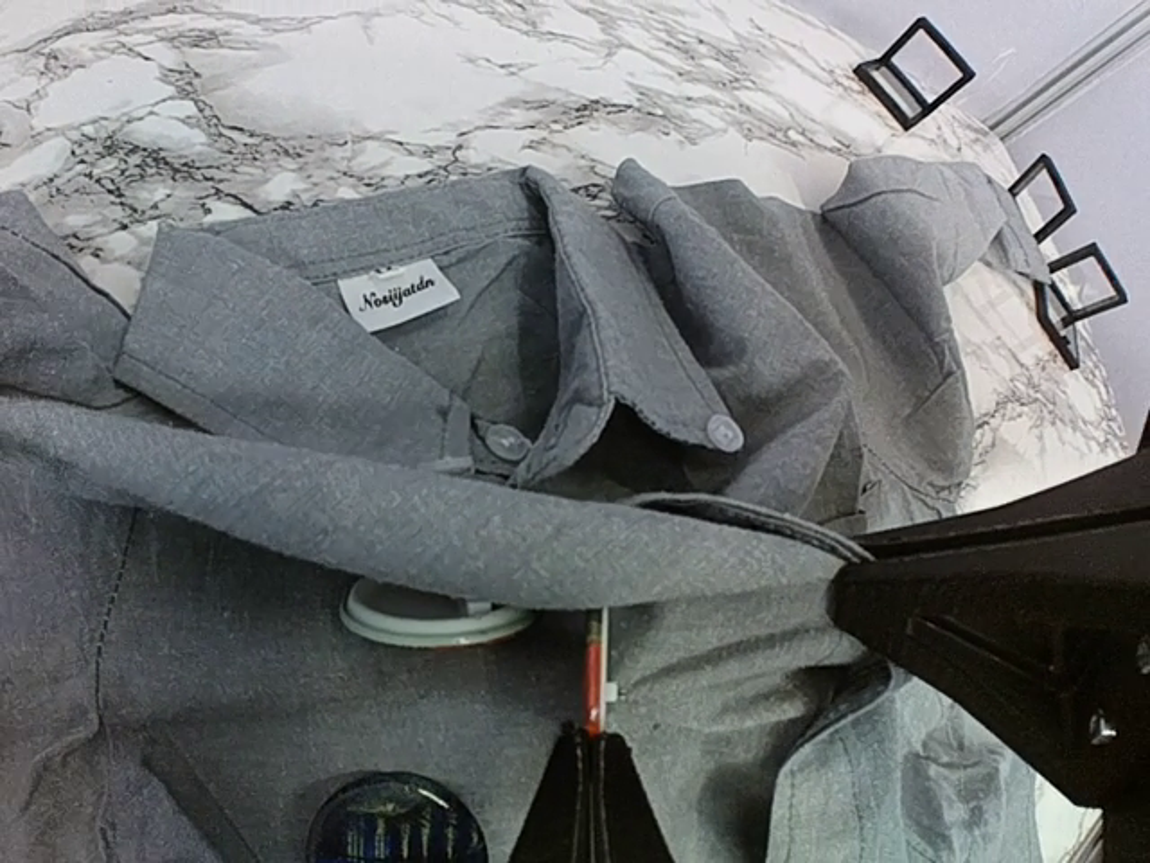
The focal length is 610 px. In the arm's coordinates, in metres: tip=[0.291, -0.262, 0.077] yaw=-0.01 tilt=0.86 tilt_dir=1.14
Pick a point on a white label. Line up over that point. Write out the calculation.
White label: at (385, 297)
Spot straight below the gripper: (496, 721)
Gap right in the image ≈ -0.036 m
Gap up in the image ≈ 0.118 m
Image right, in the arm's axes = (cos(yaw), sin(yaw)) = (cos(-0.01), sin(-0.01)) = (1.000, -0.010)
Image up, in the arm's axes = (-sin(yaw), cos(yaw)) = (0.010, 1.000)
Move = gap right · image right + gap up · image up = -0.036 · (1.000, -0.010) + 0.118 · (0.010, 1.000) = (-0.035, 0.118) m
Target = tip + move = (0.291, -0.262) + (-0.035, 0.118) = (0.256, -0.144) m
Distance to move = √((-0.035)² + 0.118²) = 0.123 m
Lined up already (within 0.02 m)? 0.123 ≥ 0.02, so no
